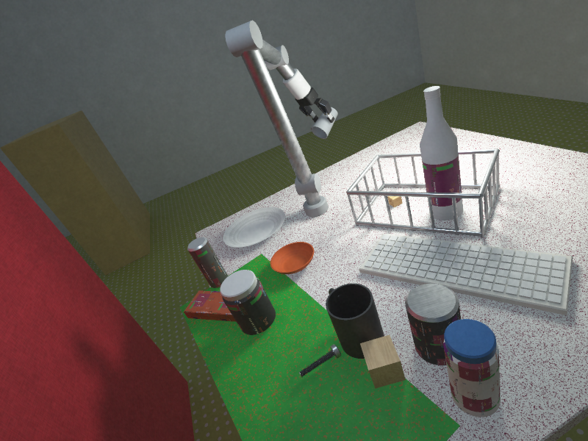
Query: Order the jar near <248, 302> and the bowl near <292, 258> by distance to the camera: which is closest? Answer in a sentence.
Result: Between the jar near <248, 302> and the bowl near <292, 258>, the one that comes first in depth is the jar.
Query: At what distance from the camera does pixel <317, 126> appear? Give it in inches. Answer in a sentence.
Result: From the lens, pixel <317, 126> is about 46.8 inches away.
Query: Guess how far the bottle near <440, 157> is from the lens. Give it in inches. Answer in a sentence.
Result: The image puts the bottle near <440, 157> at a depth of 28.1 inches.
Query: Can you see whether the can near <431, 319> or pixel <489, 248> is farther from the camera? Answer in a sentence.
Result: Of the can near <431, 319> and pixel <489, 248>, the one with the larger depth is pixel <489, 248>.
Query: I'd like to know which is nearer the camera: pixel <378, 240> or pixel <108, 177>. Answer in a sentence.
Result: Between pixel <108, 177> and pixel <378, 240>, the nearer to the camera turns out to be pixel <378, 240>.
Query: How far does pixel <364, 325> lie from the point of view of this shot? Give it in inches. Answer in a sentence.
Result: The camera's distance to pixel <364, 325> comes out to 21.0 inches.
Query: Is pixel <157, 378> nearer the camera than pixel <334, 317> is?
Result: No
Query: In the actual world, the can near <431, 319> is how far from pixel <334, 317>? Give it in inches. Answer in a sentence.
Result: Going straight from the can near <431, 319> to pixel <334, 317> covers 5.8 inches.
